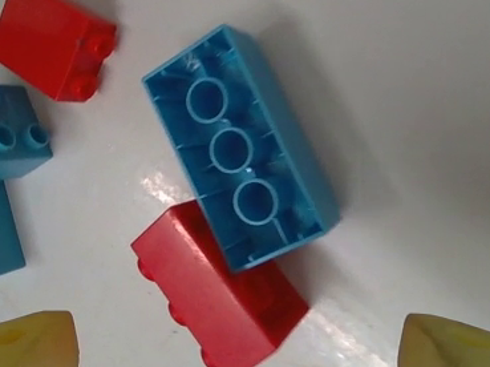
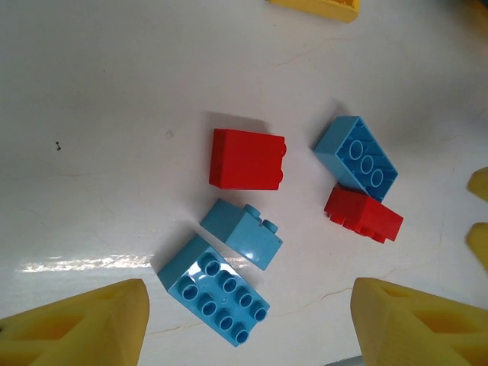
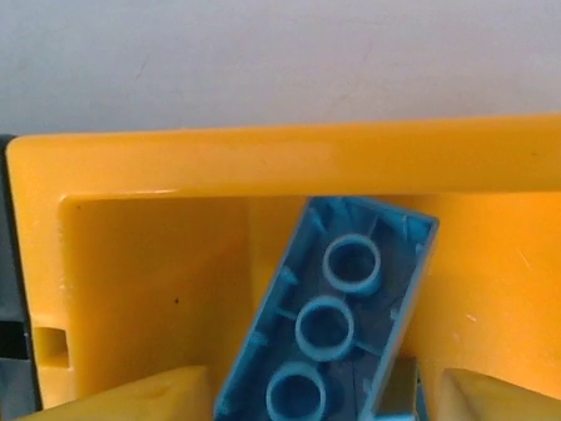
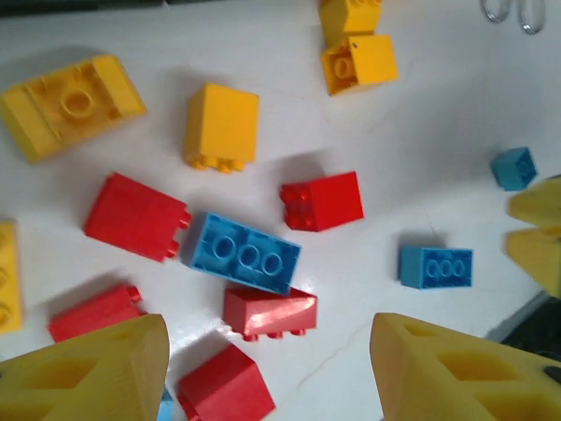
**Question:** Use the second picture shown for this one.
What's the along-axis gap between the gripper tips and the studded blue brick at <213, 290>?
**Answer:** Approximately 5.2 cm.

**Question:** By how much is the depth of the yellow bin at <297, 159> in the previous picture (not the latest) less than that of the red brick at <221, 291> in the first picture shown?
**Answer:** 7.5 cm.

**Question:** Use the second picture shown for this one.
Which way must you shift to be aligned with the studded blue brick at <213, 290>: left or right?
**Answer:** Left.

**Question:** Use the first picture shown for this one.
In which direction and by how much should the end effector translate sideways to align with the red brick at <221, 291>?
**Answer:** Left 0.4 cm.

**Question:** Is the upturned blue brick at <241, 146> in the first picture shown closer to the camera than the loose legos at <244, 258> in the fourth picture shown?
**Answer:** Yes.

